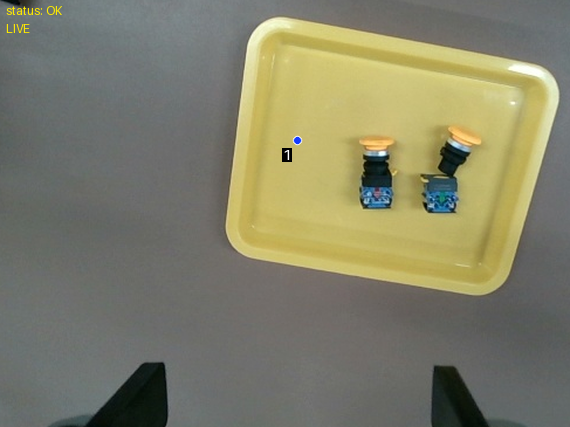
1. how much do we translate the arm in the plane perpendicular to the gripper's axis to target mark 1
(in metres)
Lining up the fingers on mark 1 means moving them 0.027 m to the left and 0.099 m up.
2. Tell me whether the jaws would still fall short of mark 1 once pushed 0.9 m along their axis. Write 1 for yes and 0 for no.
0
